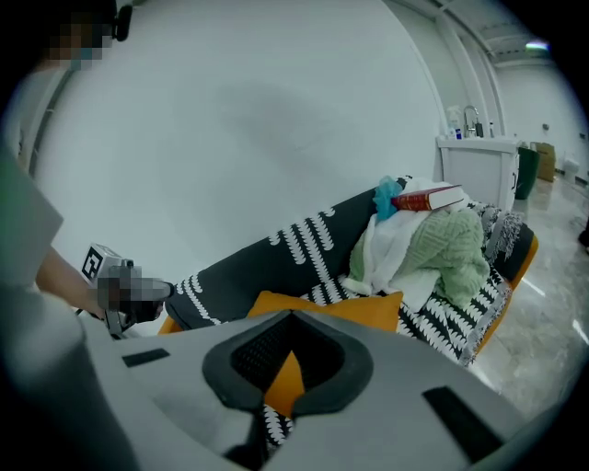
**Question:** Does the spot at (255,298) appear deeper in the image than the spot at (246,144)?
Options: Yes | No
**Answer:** Yes

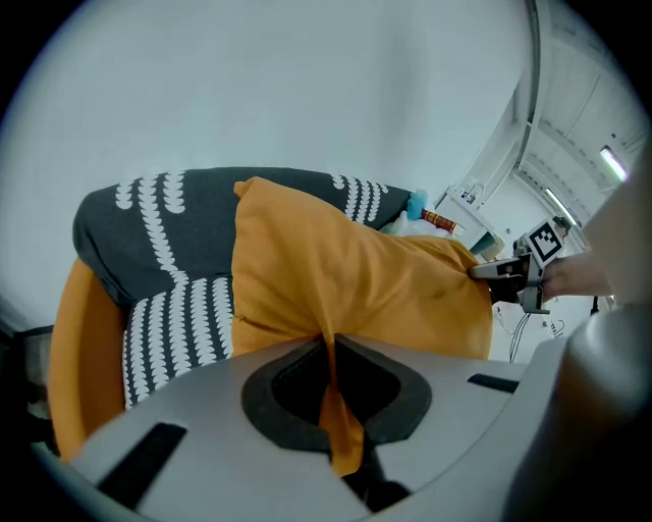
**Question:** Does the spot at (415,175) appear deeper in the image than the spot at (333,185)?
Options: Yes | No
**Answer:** Yes

